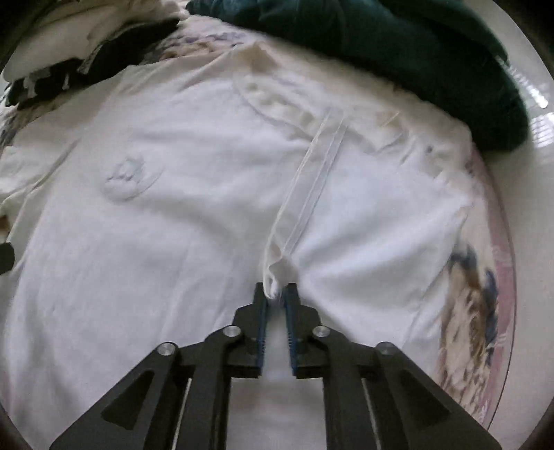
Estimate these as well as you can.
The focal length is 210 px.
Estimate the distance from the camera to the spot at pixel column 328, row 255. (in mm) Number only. 102
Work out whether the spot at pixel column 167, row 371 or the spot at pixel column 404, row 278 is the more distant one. spot at pixel column 404, row 278
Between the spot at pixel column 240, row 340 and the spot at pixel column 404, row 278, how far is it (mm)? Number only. 86
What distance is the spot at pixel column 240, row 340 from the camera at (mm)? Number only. 64
